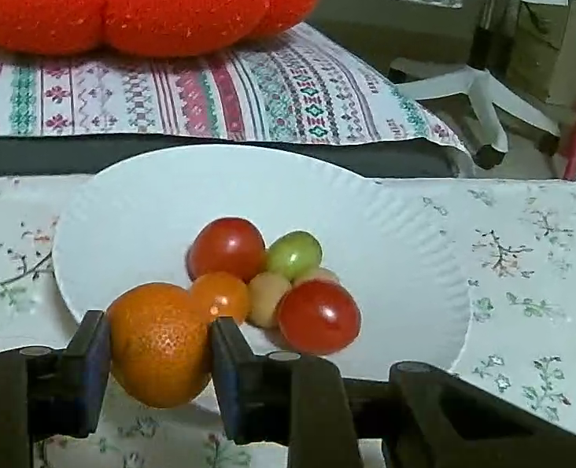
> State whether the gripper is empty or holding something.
holding something
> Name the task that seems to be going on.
moving an orange fruit to or from a plate
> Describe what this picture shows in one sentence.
A dark gripper holds a round orange fruit beside a white plate with small red, orange, green and tan round items on it, all on a floral-patterned surface.
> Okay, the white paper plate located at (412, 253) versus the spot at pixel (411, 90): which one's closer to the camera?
the white paper plate located at (412, 253)
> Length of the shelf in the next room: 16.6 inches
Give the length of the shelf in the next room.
The shelf in the next room is 16.6 inches long.
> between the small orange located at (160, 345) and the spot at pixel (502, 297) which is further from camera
the spot at pixel (502, 297)
